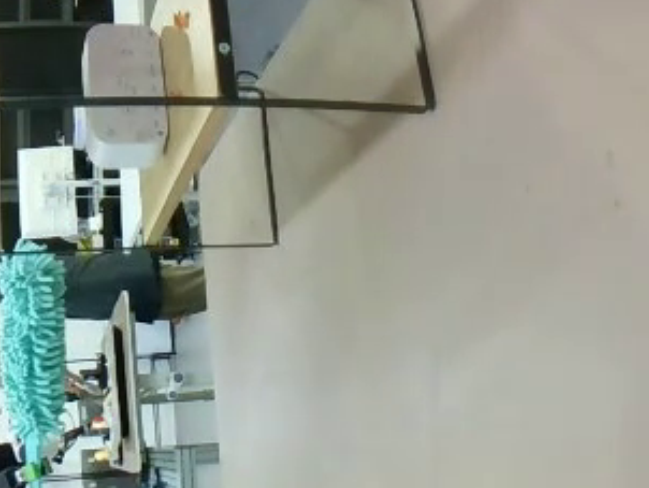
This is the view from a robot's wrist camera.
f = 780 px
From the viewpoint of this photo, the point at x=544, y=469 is 459 millimetres away.
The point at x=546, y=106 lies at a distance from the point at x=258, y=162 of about 573 millimetres.
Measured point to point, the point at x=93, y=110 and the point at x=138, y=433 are 1850 millimetres apart.
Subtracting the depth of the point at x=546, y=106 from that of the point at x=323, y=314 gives 343 millimetres.
